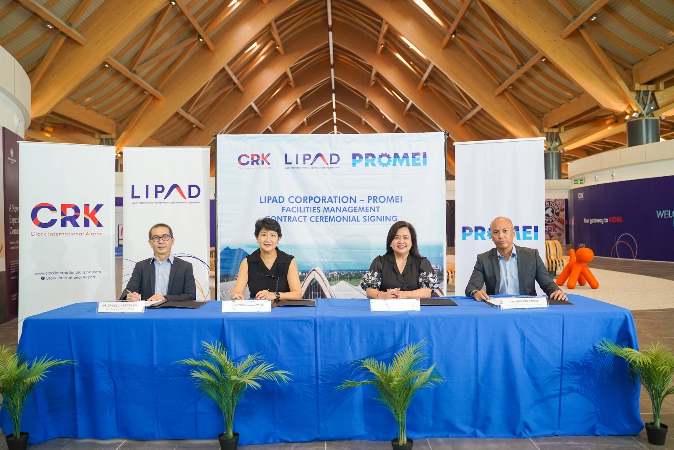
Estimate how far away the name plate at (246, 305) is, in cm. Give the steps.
Edges: (222, 306), (271, 305)
True size ≈ 24.8 cm
Size in pixels = √((271 - 222)² + (306 - 305)²) = 49 px
Focal length ≈ 460 px
Depth = focal length × true size / size in pixels = 460 × 24.8 / 49 = 232.8 cm
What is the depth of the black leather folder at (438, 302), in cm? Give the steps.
Edges: (420, 302), (456, 303)
True size ≈ 19.3 cm
Size in pixels = √((456 - 420)² + (303 - 302)²) = 36 px
Depth = focal length × true size / size in pixels = 460 × 19.3 / 36 = 246.6 cm
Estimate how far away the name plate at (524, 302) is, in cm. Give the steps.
Edges: (500, 304), (547, 302)
True size ≈ 23.6 cm
Size in pixels = √((547 - 500)² + (304 - 302)²) = 47 px
Depth = focal length × true size / size in pixels = 460 × 23.6 / 47 = 231.0 cm
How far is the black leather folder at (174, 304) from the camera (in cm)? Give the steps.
Edges: (146, 306), (209, 301)
True size ≈ 34.1 cm
Size in pixels = √((209 - 146)² + (306 - 301)²) = 63 px
Depth = focal length × true size / size in pixels = 460 × 34.1 / 63 = 249.0 cm
